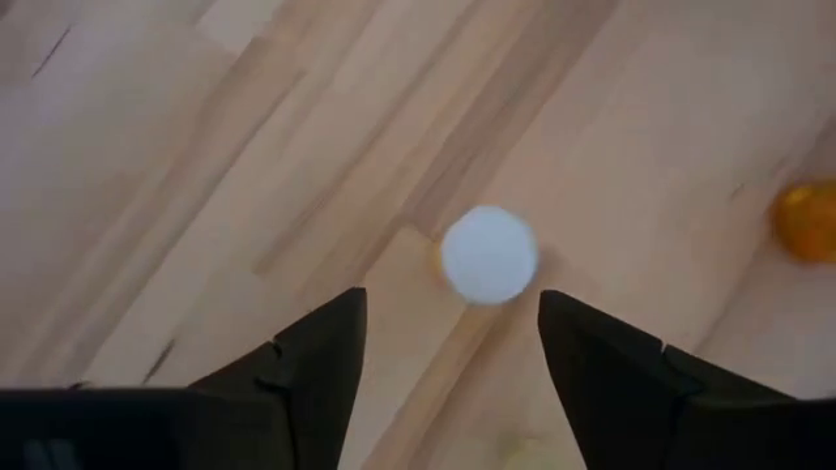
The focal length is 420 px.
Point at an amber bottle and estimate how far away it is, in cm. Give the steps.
Position in the image: (807, 218)
Endpoints: (802, 182), (802, 261)
Apparent span = 261 - 182 = 79 px
True span ~ 3.5 cm
Distance from the camera = focal length * true span / apparent span = 420 * 3.5 / 79 = 18.6 cm
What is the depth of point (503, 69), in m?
0.182
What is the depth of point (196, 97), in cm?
17.3
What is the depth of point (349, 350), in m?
0.090
